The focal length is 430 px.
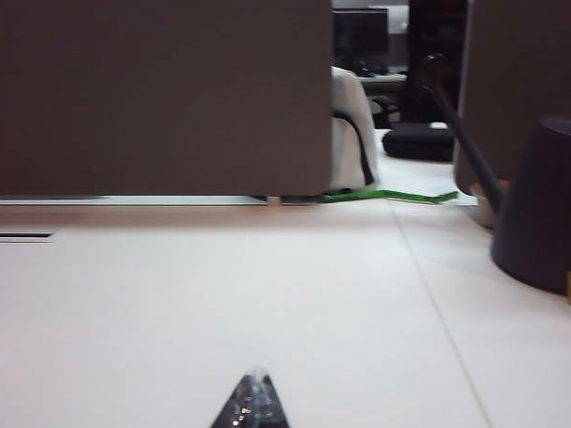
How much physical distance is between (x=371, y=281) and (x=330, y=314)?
0.271 feet

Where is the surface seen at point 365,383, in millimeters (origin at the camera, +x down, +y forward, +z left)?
(137, 348, -64)

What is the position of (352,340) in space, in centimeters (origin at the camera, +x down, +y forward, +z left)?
(11.8, 39.9, -6.3)

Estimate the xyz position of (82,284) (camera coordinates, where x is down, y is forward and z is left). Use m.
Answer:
(0.083, 0.511, 0.237)

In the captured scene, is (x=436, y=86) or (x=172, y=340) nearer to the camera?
(x=172, y=340)

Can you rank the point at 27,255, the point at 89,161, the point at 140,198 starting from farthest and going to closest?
1. the point at 140,198
2. the point at 89,161
3. the point at 27,255

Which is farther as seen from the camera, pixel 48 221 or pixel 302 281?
pixel 48 221

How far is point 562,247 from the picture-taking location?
1.456 feet

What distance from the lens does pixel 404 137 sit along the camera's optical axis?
3.358ft

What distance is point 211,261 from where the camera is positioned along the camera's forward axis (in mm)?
553

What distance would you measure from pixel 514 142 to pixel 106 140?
646mm

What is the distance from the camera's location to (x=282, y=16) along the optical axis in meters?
0.607

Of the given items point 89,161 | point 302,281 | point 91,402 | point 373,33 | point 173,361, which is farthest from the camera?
point 373,33

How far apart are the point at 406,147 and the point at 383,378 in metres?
0.764

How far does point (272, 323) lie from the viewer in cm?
42.7

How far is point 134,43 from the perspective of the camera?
636 millimetres

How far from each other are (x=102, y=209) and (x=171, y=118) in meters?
0.208

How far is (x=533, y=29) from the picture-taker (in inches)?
23.38

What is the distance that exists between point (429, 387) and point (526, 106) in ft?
1.587

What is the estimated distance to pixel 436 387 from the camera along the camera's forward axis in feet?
1.120

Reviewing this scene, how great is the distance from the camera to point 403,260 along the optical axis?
0.542 m

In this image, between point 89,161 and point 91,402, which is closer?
point 91,402

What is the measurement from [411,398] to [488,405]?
0.185ft
